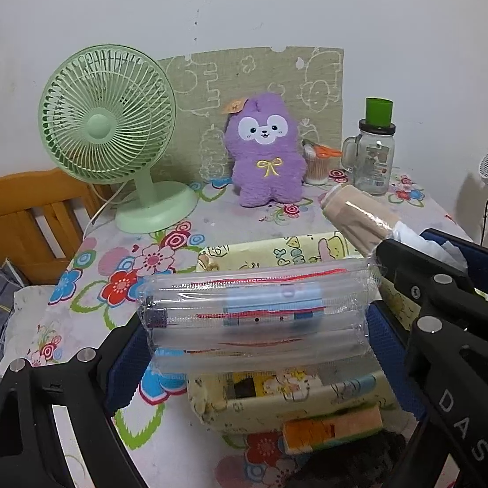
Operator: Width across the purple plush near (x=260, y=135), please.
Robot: Looks like 0.121 meters.
